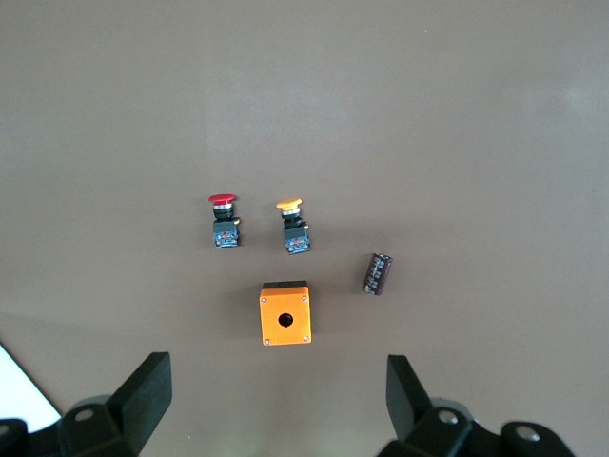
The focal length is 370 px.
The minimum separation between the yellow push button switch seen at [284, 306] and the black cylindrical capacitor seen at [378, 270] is 8.8 centimeters.
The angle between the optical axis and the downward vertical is 11 degrees.
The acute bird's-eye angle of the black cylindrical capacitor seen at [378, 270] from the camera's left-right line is 72 degrees.
